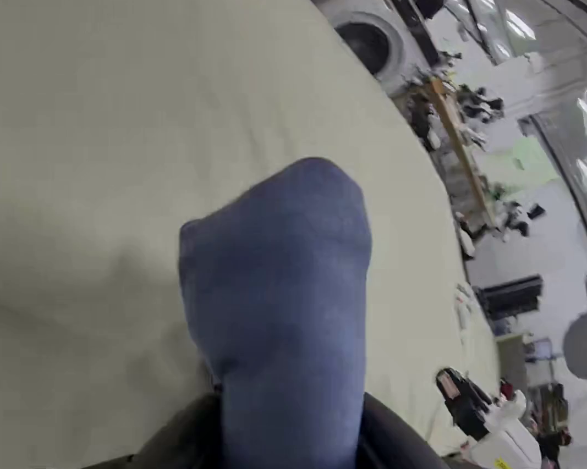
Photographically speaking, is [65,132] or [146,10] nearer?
[65,132]

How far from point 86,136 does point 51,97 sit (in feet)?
0.128

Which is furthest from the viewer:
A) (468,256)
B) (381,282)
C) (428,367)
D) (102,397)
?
(468,256)

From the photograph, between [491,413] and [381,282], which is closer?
[491,413]

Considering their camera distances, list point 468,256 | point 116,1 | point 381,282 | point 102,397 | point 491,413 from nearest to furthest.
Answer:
point 102,397 < point 116,1 < point 491,413 < point 381,282 < point 468,256

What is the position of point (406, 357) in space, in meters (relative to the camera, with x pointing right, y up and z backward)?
(0.216, -0.235, -0.545)

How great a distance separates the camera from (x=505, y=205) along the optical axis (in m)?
3.918

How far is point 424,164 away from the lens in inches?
47.20

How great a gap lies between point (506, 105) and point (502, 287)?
4078 mm

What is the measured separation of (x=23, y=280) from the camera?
0.421 feet

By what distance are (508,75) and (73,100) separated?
25.515ft

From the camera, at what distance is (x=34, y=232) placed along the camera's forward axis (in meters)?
0.140

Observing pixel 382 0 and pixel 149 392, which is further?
pixel 382 0

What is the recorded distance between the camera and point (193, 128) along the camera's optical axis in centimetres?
26.5

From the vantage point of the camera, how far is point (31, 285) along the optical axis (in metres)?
0.132

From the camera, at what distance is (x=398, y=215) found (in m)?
0.706

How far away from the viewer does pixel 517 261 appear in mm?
4515

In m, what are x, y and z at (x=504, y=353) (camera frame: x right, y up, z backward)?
(2.655, -1.489, -3.178)

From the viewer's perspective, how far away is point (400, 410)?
0.466 m

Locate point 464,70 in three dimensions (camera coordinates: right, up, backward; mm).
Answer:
(4041, 3853, -6019)

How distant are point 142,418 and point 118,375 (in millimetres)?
34

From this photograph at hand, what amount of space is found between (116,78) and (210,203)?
0.134 metres

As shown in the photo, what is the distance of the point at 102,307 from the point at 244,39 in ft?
1.278
